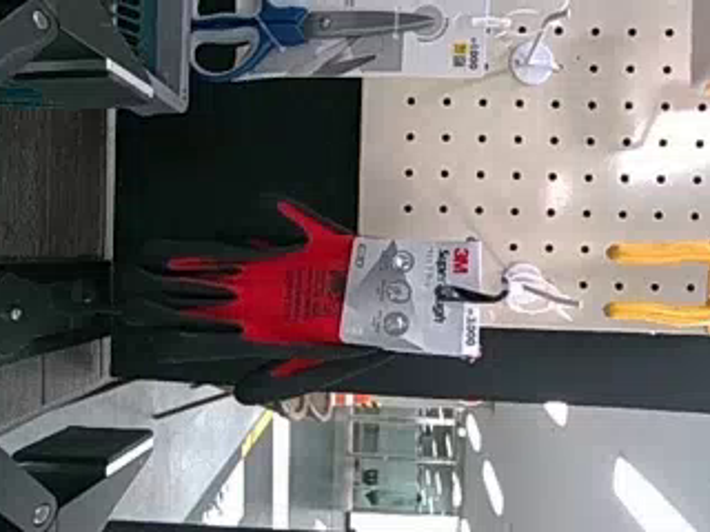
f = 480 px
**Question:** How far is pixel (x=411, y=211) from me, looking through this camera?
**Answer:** 0.390 metres

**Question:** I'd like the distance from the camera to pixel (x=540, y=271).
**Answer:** 0.382 metres

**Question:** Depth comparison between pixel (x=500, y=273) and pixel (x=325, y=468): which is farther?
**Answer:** pixel (x=325, y=468)

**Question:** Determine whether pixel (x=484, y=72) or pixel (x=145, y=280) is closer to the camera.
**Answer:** pixel (x=145, y=280)

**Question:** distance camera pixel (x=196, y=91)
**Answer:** 0.468 metres

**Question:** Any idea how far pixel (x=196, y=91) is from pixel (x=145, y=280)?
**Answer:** 0.234 metres

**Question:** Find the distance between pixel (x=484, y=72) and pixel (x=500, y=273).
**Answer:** 0.162 metres

